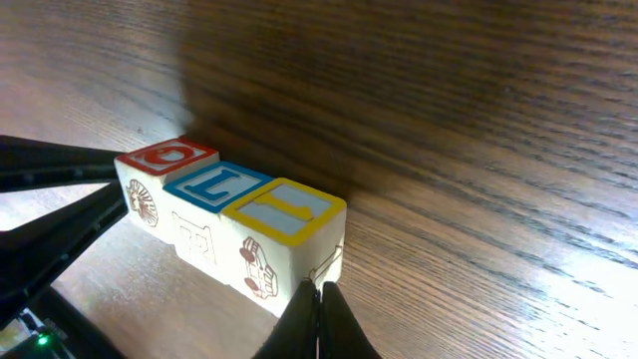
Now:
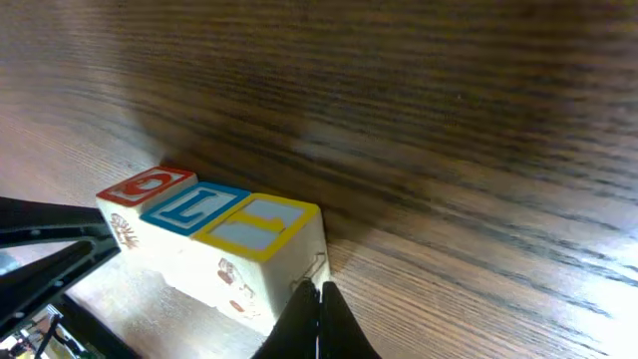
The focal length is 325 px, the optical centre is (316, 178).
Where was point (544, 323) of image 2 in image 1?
[548, 301]
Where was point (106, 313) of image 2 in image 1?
[70, 286]
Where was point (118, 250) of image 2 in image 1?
[123, 215]
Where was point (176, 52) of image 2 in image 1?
[222, 19]
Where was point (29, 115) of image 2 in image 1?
[24, 68]
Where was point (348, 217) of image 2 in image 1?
[375, 196]
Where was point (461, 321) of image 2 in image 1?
[469, 299]
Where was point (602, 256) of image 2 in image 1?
[611, 241]
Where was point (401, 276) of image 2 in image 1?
[418, 255]
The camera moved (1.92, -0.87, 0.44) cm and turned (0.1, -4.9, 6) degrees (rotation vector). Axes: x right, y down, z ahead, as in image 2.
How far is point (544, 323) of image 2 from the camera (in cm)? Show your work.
Same point in image 1: (548, 301)
Lens distortion: small
Without the rotation = (548, 301) rotated by (-0.1, 4.9, -6) degrees = (606, 282)
Shift in x = 606 − 544 = 62 px
Pixels from centre = 606 − 316 = 290 px
Depth = (focal length × move right − pixels from centre × move ahead) / shift = (325 × 1.92 − 290 × 0.44) / 62 = (624 − 127.6) / 62 = 496.4 / 62 = 8.0 cm
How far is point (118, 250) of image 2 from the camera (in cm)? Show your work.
Same point in image 1: (123, 215)
Lens distortion: small
Without the rotation = (123, 215) rotated by (-0.1, 4.9, -6) degrees = (163, 232)
Shift in x = 163 − 118 = 45 px
Pixels from centre = 163 − 316 = -153 px
Depth = (focal length × move right − pixels from centre × move ahead) / shift = (325 × 1.92 − (-153) × 0.44) / 45 = (624 − (-67.32)) / 45 = 691.32 / 45 = 15.4 cm
